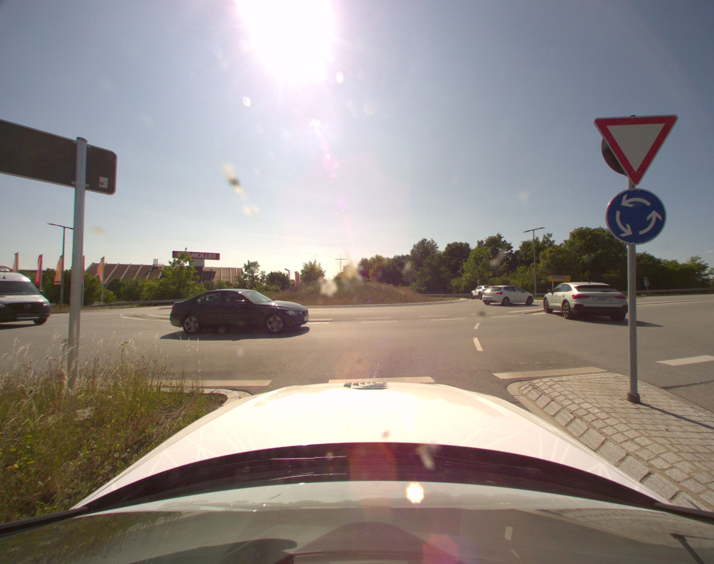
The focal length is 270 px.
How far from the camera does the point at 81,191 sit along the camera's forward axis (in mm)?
2921

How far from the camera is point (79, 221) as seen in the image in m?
2.89

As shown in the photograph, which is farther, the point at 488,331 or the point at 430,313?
the point at 430,313

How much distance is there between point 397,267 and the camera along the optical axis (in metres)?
71.5

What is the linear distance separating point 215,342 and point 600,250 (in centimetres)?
6401

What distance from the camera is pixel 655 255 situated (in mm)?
56593

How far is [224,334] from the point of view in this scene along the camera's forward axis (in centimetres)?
848

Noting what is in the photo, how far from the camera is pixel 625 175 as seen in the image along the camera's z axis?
2.92 metres

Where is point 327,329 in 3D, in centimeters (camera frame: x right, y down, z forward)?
(-118, 163, 905)

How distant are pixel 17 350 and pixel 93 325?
5.91 m

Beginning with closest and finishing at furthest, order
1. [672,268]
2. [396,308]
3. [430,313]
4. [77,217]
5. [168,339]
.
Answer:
[77,217], [168,339], [430,313], [396,308], [672,268]

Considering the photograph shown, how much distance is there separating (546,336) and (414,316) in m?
5.73

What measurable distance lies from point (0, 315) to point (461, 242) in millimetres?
70836

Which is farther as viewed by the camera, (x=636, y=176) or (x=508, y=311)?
(x=508, y=311)

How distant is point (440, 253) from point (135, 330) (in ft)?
242

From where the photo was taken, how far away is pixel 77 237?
9.21 feet

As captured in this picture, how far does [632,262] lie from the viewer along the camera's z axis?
1938 inches

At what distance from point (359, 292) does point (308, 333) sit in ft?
56.7

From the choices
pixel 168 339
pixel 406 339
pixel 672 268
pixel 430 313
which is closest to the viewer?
pixel 406 339

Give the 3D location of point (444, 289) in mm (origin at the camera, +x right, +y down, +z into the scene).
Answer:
(16002, 1629, 51712)

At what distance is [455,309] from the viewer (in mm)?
15583

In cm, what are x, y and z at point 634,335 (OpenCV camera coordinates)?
(755, 150, 741)

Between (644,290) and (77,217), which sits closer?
(77,217)
